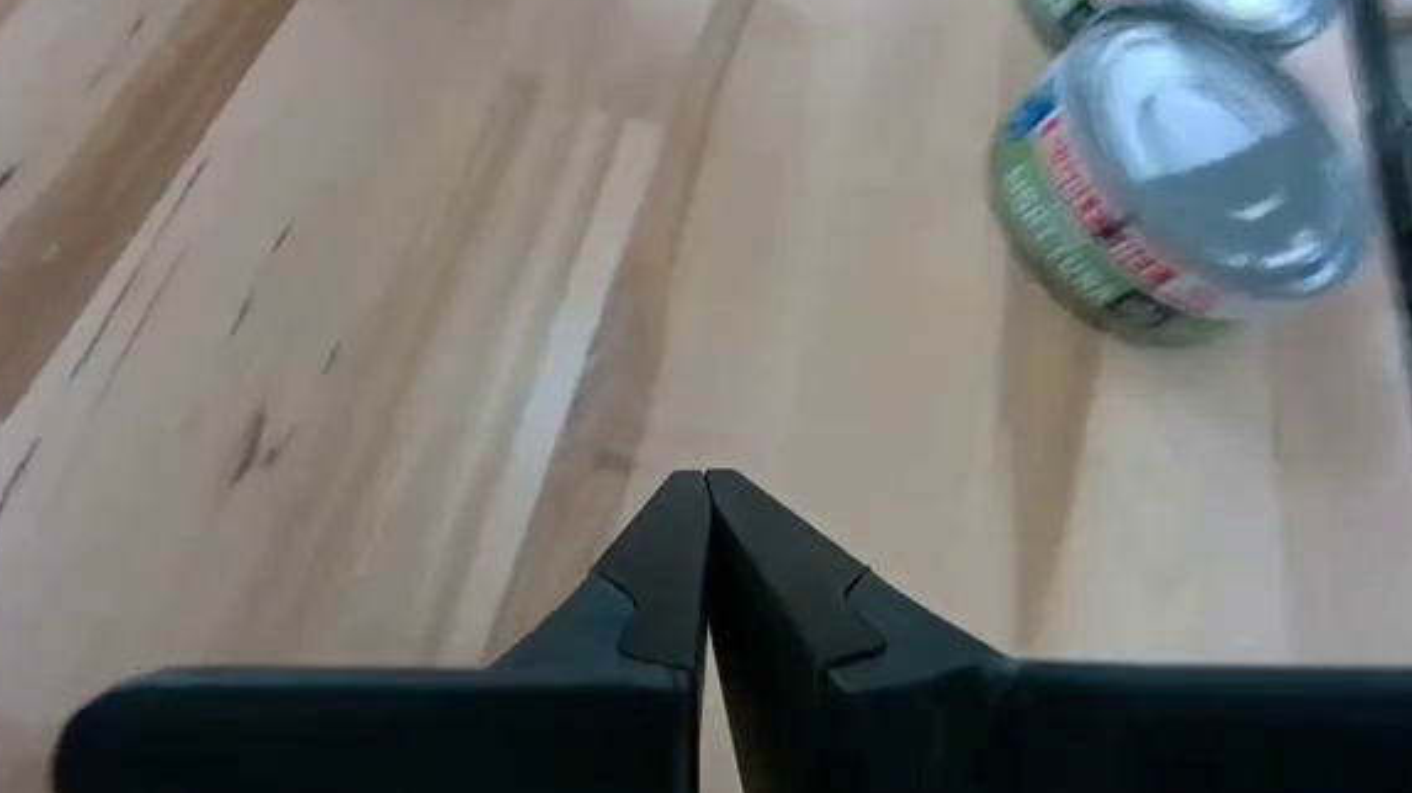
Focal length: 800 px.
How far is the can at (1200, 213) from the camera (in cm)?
17.6
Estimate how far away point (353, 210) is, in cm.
15.5
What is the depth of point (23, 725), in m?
0.11
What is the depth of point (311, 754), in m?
0.04
